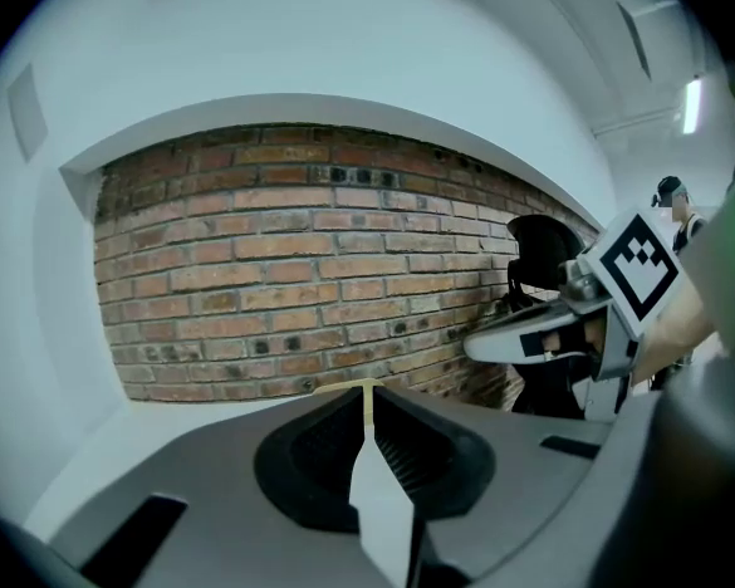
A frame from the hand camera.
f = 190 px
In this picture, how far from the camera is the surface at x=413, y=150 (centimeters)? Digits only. 48.3
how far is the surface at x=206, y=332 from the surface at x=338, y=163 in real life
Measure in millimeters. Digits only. 529
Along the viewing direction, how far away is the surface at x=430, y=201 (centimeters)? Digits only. 51.9
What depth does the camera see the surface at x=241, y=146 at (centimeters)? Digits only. 34.3
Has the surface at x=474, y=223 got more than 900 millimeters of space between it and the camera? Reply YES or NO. NO
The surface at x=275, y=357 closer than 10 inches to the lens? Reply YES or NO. NO
